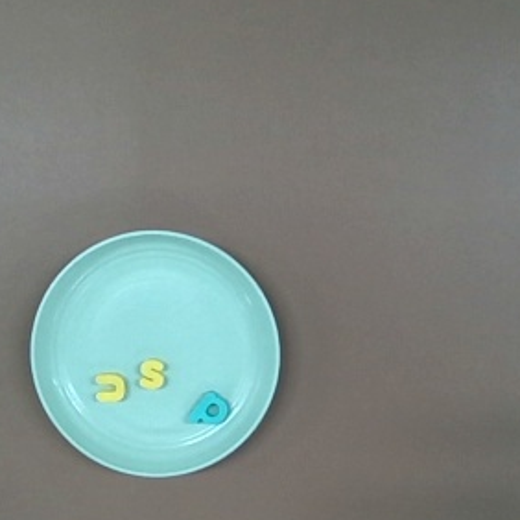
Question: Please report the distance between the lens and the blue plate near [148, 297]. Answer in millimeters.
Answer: About 583 mm

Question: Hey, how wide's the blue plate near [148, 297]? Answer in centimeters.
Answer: About 19.8 cm

